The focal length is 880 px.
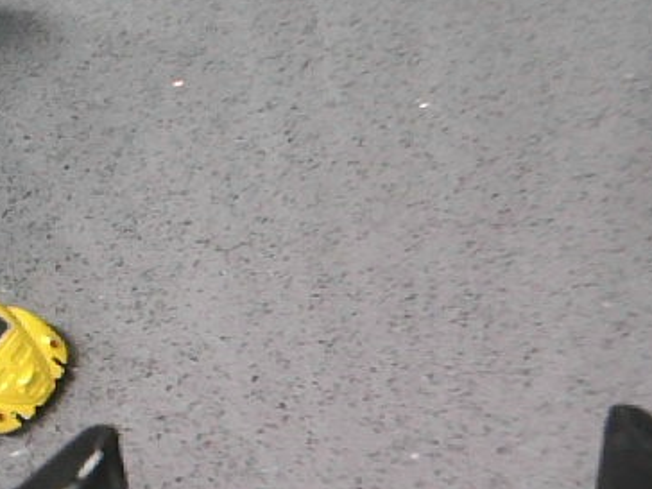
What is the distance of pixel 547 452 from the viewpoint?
12.22 inches

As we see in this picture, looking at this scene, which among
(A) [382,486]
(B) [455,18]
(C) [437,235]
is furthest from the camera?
(B) [455,18]

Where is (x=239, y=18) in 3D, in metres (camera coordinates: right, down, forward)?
(-0.046, -0.120, 0.471)

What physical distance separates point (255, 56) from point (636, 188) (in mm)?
199

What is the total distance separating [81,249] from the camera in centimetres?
38.8

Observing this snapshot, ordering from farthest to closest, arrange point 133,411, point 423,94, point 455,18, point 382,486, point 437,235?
point 455,18
point 423,94
point 437,235
point 133,411
point 382,486

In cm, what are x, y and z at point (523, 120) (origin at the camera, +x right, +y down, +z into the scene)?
(9.2, -5.7, 40.6)

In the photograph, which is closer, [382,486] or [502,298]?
[382,486]

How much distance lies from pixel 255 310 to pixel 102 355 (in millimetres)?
62

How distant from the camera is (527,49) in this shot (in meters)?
0.435

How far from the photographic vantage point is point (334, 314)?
1.161ft

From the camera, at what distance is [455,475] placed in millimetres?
309

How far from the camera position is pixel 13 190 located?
0.413 metres

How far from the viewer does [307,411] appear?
0.330 metres

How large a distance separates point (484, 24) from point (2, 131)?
9.64 inches

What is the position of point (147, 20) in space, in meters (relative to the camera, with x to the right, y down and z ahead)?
(-0.095, -0.120, 0.477)

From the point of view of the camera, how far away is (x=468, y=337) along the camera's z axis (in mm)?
341

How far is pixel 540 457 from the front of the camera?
0.310m

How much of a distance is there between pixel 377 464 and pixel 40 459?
0.124 metres

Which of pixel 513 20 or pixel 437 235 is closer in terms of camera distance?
pixel 437 235

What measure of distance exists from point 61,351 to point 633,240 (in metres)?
0.232

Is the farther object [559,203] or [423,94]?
[423,94]

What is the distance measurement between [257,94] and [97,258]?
0.114 m
